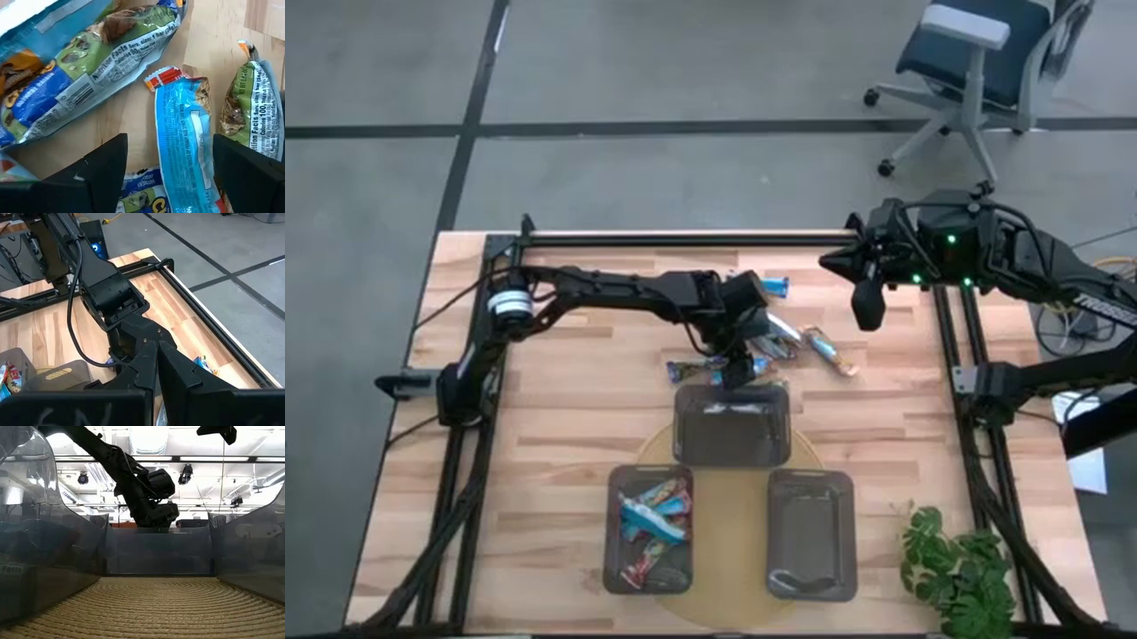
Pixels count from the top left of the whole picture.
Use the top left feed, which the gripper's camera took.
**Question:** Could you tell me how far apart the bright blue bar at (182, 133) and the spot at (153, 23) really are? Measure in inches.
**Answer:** 2.5 inches

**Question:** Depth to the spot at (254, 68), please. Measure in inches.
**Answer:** 4.4 inches

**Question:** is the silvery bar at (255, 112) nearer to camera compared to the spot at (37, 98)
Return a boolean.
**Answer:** false

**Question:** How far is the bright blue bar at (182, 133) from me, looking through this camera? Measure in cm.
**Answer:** 10.5 centimetres

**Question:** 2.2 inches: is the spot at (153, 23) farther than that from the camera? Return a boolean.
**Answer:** true

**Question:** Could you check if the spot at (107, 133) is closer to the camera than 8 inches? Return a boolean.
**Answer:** true

